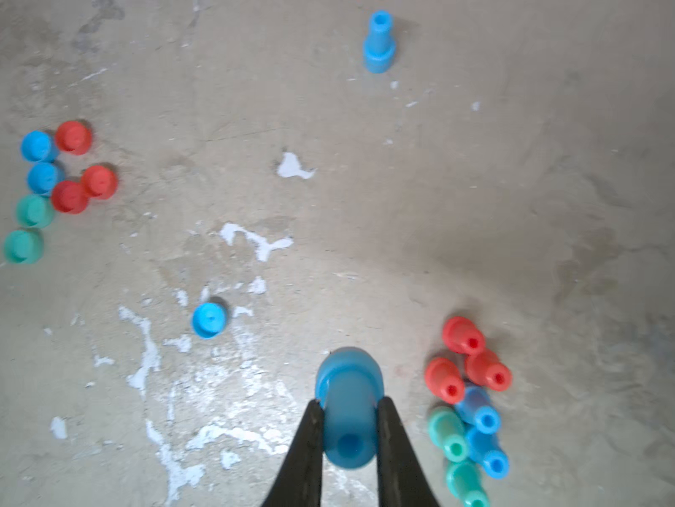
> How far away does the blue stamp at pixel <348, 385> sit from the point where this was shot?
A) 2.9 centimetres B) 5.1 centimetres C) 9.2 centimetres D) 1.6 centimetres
C) 9.2 centimetres
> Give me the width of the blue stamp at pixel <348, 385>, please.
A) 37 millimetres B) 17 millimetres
B) 17 millimetres
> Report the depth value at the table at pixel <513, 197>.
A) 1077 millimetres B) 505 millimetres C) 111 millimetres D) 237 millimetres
D) 237 millimetres
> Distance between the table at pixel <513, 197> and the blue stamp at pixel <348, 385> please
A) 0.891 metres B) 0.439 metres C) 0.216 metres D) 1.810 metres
C) 0.216 metres
